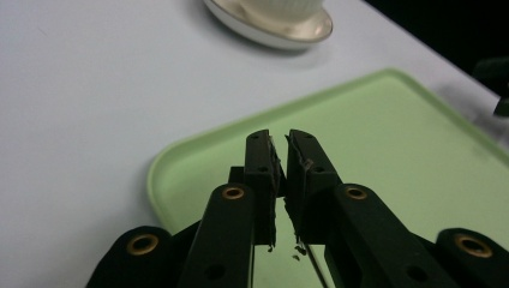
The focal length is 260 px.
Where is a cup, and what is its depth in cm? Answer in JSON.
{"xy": [288, 12], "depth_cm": 28.6}
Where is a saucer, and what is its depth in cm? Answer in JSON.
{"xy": [285, 36], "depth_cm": 28.0}
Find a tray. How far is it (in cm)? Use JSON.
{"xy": [405, 149], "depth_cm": 27.6}
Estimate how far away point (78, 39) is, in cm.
22.5
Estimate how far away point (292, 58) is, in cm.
32.2
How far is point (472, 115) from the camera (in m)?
0.386
